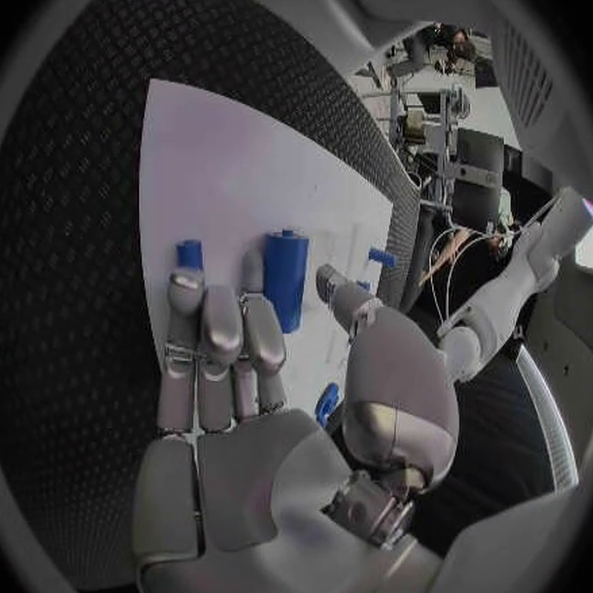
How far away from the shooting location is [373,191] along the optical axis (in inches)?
9.54

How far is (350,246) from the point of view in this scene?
0.23 m

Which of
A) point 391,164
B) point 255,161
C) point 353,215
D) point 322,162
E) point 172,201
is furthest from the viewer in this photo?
point 391,164

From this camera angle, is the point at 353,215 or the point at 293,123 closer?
the point at 293,123

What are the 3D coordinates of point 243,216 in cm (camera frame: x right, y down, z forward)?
(-3.6, -4.4, 11.7)

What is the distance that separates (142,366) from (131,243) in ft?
0.21

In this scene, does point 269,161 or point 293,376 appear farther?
point 293,376

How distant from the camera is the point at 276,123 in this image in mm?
113

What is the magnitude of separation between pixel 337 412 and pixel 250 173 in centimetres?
46.2

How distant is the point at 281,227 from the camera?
0.14 meters

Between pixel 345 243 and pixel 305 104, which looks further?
pixel 345 243

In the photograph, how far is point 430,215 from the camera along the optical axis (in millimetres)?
1133

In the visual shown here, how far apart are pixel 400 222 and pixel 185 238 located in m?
0.46

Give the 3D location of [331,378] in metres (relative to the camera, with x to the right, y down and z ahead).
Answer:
(0.065, 0.120, 0.314)

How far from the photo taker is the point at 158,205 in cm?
7.6

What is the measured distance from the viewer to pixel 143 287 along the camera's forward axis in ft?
0.27

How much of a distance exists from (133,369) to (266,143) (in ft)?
0.51

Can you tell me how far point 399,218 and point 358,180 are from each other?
24.5 centimetres

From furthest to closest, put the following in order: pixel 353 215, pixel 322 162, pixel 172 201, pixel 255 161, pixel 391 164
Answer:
pixel 391 164 > pixel 353 215 > pixel 322 162 > pixel 255 161 > pixel 172 201

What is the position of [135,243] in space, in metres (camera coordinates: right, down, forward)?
(-0.088, -0.024, 0.074)

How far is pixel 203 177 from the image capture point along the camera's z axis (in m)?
0.09

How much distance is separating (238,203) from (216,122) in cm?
4.5

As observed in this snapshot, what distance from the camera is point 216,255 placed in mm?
110
